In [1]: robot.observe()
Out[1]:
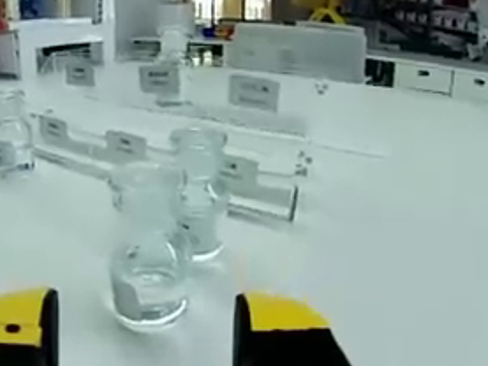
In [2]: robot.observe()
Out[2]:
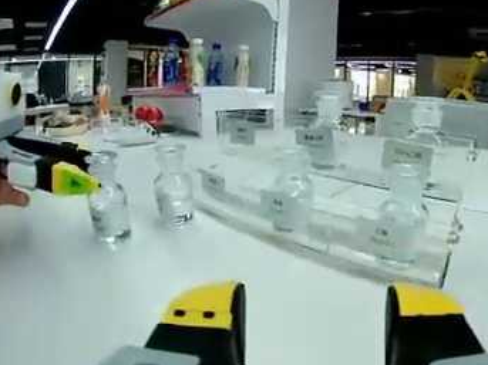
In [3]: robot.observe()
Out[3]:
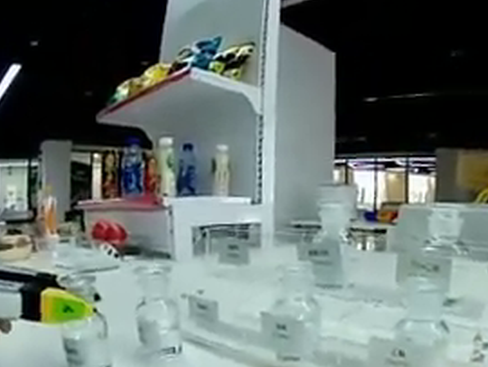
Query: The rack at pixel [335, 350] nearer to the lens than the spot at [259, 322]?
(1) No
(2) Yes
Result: 2
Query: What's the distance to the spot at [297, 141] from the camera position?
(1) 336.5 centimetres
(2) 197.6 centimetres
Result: 1
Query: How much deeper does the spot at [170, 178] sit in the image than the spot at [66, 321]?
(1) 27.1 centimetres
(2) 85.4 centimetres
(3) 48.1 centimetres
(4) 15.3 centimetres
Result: 2
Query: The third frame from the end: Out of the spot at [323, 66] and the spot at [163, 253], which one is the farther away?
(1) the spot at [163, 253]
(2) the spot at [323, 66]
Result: 2
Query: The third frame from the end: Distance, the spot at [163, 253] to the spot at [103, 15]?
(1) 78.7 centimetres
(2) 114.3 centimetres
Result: 2
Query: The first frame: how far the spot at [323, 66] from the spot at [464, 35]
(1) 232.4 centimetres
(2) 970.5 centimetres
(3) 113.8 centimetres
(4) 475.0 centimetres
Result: 4
